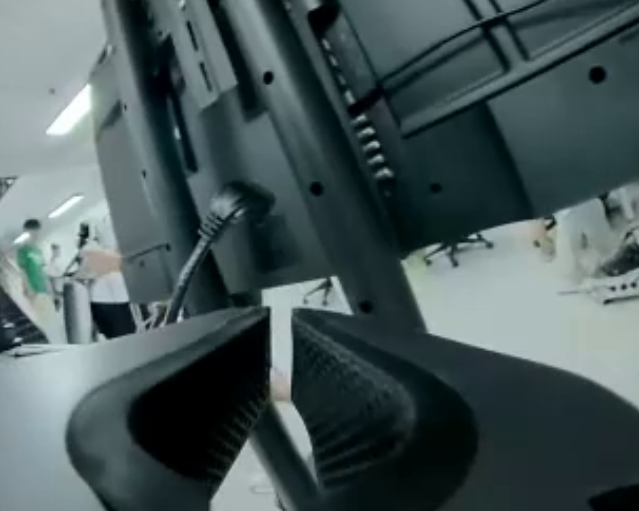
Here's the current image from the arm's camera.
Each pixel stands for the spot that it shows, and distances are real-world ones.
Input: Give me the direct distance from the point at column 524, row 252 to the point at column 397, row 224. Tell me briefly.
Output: About 2708 mm, straight-line.
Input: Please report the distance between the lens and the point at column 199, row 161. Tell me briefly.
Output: About 407 mm.
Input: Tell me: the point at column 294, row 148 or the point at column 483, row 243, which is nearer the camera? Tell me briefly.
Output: The point at column 294, row 148, I think.
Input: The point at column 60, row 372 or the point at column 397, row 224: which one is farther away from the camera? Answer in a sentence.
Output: The point at column 397, row 224 sits farther back.
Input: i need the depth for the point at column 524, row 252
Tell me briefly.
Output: 2494 mm.
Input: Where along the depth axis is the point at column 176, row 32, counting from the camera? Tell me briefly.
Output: Estimated at 291 mm.
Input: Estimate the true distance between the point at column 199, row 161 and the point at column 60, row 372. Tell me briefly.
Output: 393 mm or so.
